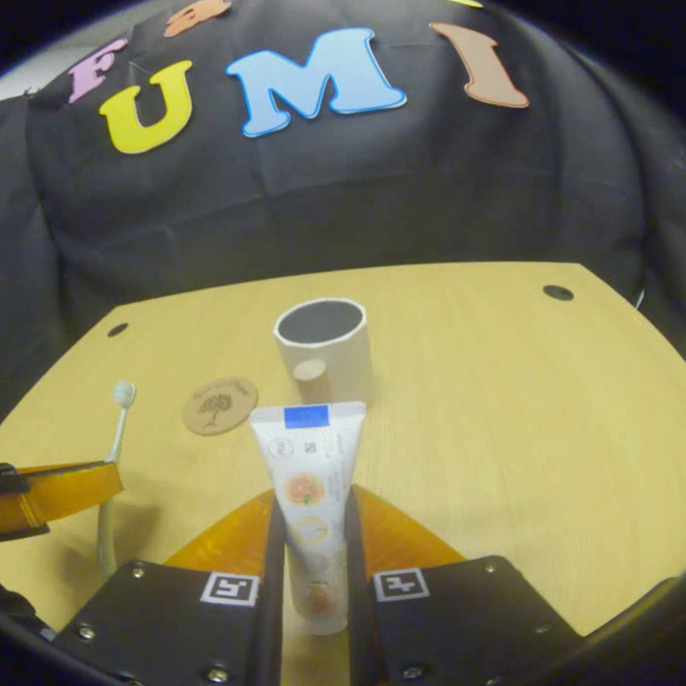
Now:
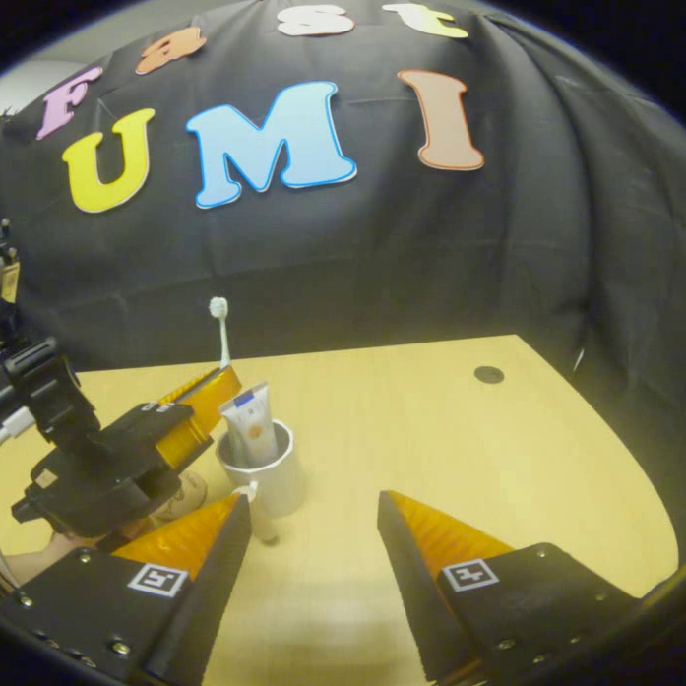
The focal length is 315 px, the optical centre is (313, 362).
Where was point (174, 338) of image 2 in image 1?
[225, 260]
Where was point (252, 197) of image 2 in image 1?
[301, 123]
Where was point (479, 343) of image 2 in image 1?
[544, 267]
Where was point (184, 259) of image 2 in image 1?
[234, 184]
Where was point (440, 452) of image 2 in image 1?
[518, 357]
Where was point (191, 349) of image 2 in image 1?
[244, 269]
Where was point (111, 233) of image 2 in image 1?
[156, 169]
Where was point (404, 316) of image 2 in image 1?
[464, 239]
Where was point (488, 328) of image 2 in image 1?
[551, 254]
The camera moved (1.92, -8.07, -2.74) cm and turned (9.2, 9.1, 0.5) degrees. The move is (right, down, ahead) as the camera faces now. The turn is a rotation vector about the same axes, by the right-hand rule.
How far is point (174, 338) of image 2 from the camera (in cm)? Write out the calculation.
In image 1: (225, 260)
Lens distortion: too large to triangulate
Depth by eye ≈ 71.0 cm
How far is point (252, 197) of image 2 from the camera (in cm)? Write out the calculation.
In image 1: (301, 123)
Lens distortion: too large to triangulate
Depth by eye ≈ 53.9 cm
